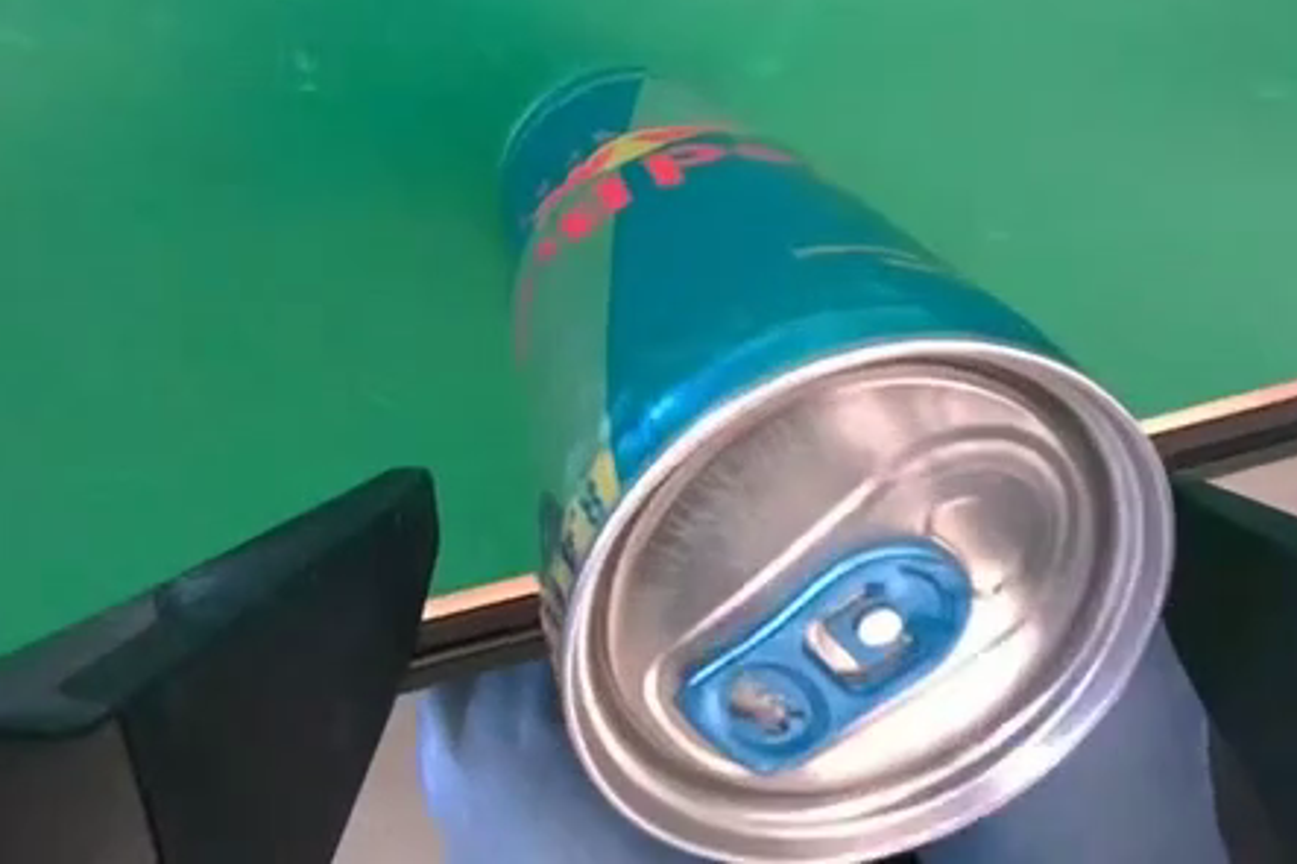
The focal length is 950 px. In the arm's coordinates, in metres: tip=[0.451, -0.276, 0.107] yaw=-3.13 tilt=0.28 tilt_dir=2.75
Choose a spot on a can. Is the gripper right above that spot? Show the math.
Can: at (856, 499)
Spot straight below the gripper: (793, 511)
Error right in the image ≈ -0.002 m
Error up in the image ≈ 0.015 m
Image right, in the arm's axes = (cos(yaw), sin(yaw)) = (cos(-3.13), sin(-3.13)) = (-1.000, -0.012)
Image up, in the arm's axes = (-sin(yaw), cos(yaw)) = (0.012, -1.000)
Move = error right × image right + error up × image up = -0.002 × (-1.000, -0.012) + 0.015 × (0.012, -1.000) = (0.002, -0.015) m
Target = tip + move = (0.451, -0.276) + (0.002, -0.015) = (0.453, -0.291) m
Length of the move = √(0.002² + (-0.015)²) = 0.015 m
Lined up (within 0.02 m)? 0.015 < 0.02, so yes
